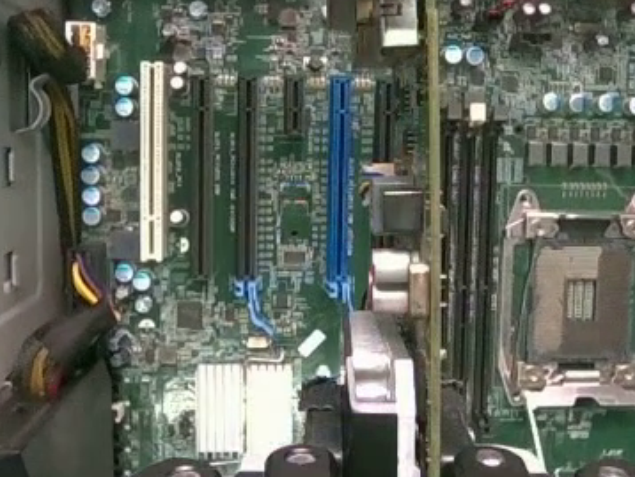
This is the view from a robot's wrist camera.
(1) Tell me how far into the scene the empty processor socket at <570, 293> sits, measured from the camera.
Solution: 0.33 m
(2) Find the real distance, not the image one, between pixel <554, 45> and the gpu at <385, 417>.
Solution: 0.25 m
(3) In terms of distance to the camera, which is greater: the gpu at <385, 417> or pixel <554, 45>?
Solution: Pixel <554, 45>
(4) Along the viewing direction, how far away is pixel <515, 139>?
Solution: 0.32 m
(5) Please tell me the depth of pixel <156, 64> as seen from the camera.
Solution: 0.29 m
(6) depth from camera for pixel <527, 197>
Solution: 0.32 m
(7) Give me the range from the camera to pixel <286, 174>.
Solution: 0.32 m
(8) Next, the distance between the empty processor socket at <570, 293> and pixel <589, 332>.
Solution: 0.02 m
